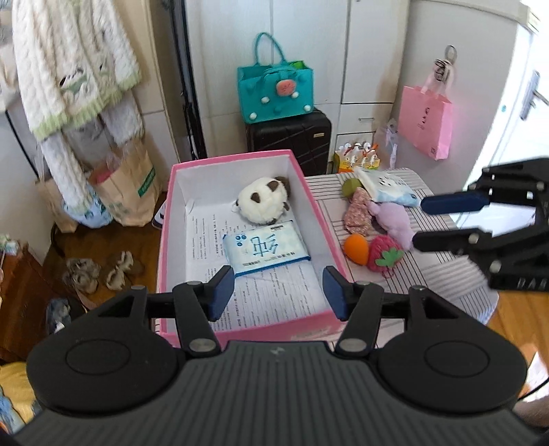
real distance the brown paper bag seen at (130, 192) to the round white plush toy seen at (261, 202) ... 84 cm.
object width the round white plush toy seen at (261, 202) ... 8 cm.
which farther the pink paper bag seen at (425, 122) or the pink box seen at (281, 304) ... The pink paper bag.
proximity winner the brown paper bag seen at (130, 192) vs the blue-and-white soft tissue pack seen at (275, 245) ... The blue-and-white soft tissue pack.
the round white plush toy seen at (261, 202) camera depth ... 41 cm.
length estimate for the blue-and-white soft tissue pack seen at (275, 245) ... 12 cm.
